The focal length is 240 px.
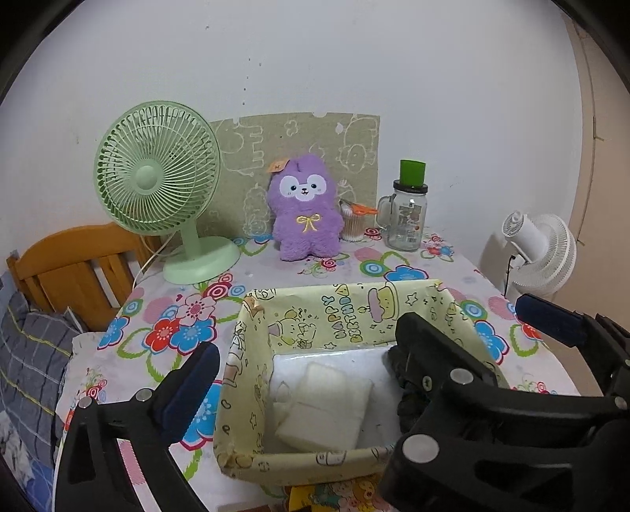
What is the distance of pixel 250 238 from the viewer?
552 millimetres

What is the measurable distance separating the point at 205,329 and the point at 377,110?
1.821 feet

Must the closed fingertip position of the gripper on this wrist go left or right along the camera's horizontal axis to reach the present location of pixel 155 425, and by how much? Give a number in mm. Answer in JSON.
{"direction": "left", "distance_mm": 52}

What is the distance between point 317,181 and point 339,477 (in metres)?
0.461

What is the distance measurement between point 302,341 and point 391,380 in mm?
104

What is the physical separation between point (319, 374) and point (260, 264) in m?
0.291

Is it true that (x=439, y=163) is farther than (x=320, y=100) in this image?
Yes

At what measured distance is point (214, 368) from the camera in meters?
0.102

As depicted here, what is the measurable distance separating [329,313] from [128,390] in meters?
0.273

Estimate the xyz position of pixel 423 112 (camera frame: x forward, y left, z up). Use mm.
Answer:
(453, -260, 398)

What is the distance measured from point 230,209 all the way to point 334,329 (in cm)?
42.0

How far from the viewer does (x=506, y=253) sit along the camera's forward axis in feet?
2.385

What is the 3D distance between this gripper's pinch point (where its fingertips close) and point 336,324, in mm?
110

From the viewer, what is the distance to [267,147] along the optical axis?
468mm

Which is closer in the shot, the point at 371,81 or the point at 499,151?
the point at 371,81

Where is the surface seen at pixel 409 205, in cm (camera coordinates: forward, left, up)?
(43.8, -18.0, 13.6)

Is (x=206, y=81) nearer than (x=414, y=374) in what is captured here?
No

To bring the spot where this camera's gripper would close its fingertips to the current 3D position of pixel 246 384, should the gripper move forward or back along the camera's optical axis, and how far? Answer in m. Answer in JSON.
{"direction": "forward", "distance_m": 0.029}

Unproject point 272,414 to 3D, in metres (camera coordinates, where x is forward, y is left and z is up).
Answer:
(0.195, 0.041, -0.128)

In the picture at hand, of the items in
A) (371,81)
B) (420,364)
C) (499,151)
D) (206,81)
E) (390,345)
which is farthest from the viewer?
(499,151)

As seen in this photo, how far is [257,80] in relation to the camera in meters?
0.378

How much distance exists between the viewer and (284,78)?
38.5 centimetres

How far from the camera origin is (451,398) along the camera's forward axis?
0.049 metres

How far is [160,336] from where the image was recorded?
0.293 m

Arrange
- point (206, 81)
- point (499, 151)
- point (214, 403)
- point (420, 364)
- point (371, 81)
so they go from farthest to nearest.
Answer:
point (499, 151) → point (371, 81) → point (206, 81) → point (214, 403) → point (420, 364)

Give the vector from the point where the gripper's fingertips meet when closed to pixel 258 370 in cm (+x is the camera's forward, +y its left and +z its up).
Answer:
(6.4, 5.1, -4.7)

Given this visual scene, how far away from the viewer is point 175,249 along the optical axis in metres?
0.478
